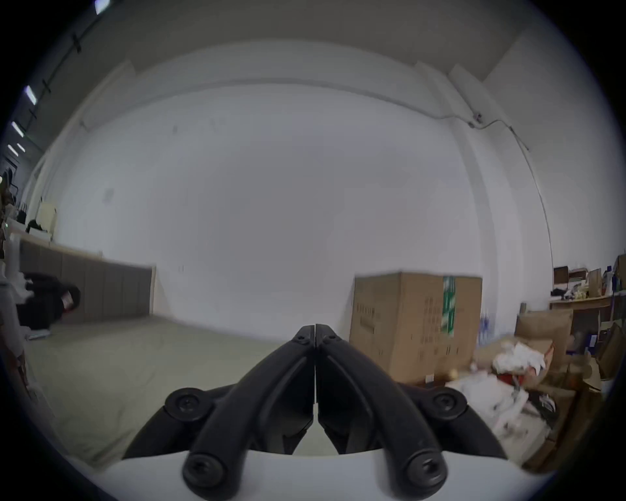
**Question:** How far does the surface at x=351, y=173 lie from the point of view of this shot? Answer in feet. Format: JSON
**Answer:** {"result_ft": 4.8}

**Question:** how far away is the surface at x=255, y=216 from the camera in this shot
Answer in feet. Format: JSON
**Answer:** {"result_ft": 4.2}

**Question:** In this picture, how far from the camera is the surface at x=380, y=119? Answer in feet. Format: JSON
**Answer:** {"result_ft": 5.7}

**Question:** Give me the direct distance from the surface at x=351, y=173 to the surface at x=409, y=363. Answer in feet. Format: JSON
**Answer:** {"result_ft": 4.7}

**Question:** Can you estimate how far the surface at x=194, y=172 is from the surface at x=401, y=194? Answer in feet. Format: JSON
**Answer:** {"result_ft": 6.0}

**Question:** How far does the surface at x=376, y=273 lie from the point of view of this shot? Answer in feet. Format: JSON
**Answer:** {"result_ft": 4.3}

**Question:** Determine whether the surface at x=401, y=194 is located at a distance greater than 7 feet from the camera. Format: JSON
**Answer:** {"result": false}

